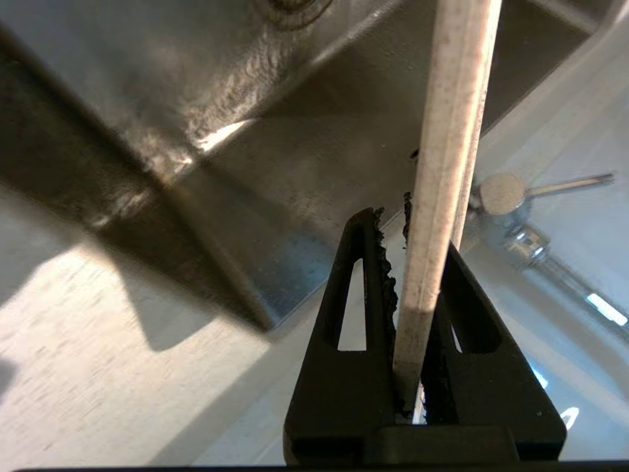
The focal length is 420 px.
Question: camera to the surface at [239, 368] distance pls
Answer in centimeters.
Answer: approx. 35.4 centimeters

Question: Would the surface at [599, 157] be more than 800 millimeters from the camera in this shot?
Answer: no

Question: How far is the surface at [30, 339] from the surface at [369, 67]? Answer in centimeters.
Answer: approx. 41.5 centimeters

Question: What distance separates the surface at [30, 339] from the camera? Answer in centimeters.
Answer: approx. 17.2 centimeters

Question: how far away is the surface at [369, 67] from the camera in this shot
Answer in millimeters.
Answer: approx. 473 millimeters

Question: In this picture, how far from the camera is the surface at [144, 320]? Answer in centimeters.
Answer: approx. 21.7 centimeters

